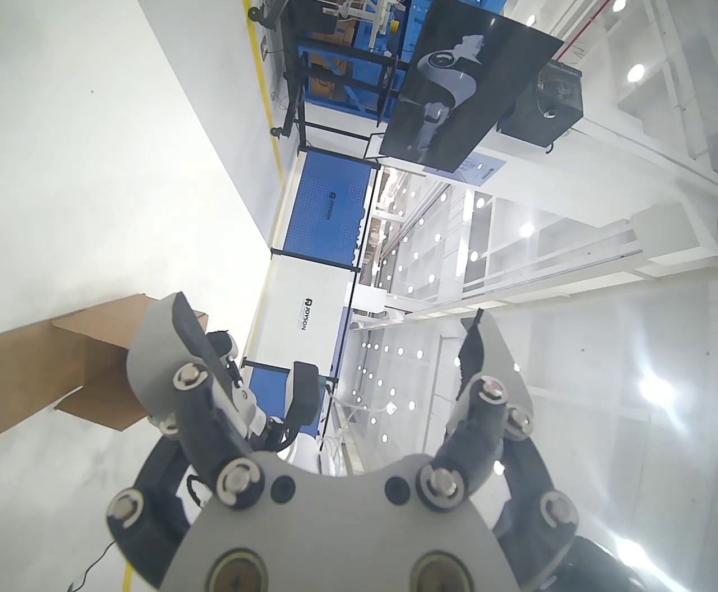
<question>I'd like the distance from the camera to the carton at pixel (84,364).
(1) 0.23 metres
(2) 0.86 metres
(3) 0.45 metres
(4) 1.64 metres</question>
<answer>(1) 0.23 metres</answer>
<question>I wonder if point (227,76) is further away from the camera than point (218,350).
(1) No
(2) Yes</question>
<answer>(2) Yes</answer>
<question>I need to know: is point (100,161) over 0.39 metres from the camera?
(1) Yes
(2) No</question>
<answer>(2) No</answer>
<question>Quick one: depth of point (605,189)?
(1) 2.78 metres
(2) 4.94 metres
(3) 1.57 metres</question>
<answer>(1) 2.78 metres</answer>
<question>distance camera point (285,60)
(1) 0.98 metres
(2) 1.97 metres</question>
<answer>(2) 1.97 metres</answer>
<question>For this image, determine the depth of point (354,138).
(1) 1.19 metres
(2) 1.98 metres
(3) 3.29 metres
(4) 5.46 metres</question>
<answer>(3) 3.29 metres</answer>
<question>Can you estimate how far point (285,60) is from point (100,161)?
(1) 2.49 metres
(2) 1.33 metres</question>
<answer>(1) 2.49 metres</answer>
